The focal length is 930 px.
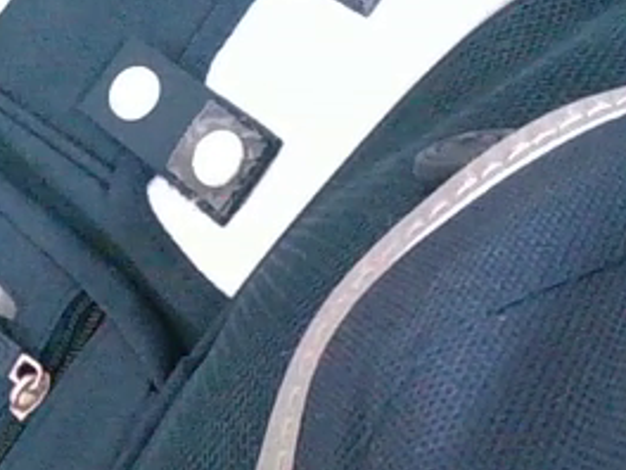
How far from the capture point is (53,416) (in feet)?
0.84

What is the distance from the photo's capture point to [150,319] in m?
0.25

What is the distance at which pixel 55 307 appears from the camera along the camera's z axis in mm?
265

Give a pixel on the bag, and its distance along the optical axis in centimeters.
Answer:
[582, 324], 8.5 centimeters

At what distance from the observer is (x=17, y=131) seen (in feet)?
0.92

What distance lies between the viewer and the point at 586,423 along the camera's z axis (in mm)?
73

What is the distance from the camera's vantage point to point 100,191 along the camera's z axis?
26.7cm

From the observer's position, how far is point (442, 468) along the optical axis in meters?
0.08
